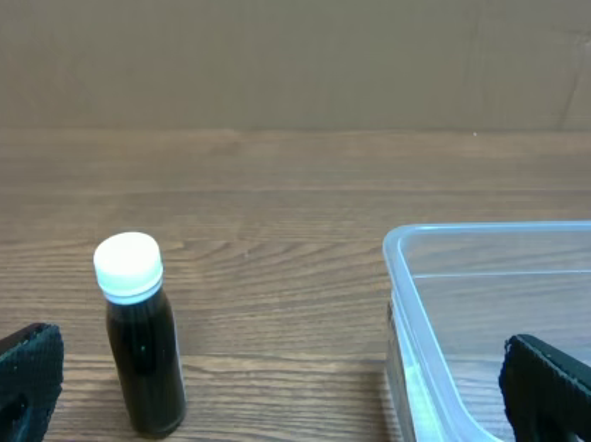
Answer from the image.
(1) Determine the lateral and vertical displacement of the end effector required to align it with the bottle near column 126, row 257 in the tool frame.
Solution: Left by 6.9 centimeters, down by 4.7 centimeters.
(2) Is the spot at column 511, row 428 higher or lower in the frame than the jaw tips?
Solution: Lower.
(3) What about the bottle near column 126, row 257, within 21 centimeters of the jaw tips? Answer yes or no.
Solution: Yes.
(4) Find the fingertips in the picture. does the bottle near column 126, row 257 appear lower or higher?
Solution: Higher.
